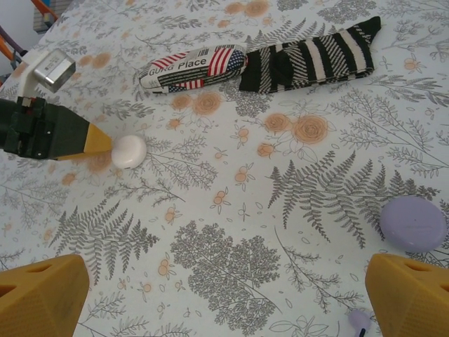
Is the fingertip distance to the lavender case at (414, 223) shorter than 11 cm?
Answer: No
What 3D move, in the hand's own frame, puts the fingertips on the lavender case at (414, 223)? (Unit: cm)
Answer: 16.0 right, then 7.3 down, then 11.9 forward
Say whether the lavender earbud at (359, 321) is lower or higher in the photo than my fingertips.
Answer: Lower
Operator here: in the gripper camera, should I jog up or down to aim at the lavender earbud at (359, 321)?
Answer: down
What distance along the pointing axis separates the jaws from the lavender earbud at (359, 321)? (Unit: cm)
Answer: 7.9
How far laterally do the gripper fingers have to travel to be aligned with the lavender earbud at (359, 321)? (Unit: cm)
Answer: 11.1 right
